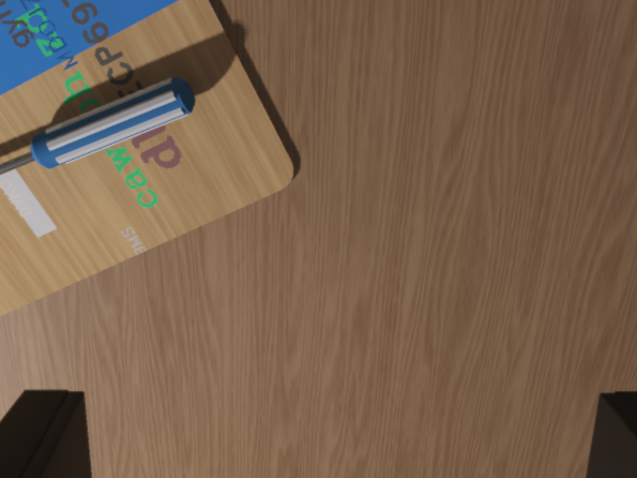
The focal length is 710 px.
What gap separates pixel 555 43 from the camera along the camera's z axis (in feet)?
1.008

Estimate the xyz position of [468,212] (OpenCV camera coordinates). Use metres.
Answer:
(0.072, -0.013, 0.342)

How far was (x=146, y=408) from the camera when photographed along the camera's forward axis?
0.392 metres

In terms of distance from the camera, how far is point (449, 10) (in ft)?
0.983

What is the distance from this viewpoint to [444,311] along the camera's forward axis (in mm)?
367

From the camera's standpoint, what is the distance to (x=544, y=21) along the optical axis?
303mm

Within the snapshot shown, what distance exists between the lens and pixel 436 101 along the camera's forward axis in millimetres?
317

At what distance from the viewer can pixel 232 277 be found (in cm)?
35.5

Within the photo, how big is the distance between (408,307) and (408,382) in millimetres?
48

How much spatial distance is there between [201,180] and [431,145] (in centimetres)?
10.8

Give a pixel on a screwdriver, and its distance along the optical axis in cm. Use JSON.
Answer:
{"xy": [88, 133], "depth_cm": 29.9}

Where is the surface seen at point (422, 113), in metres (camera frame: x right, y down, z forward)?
(0.046, -0.056, 0.319)

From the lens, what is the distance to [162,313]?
1.194 ft
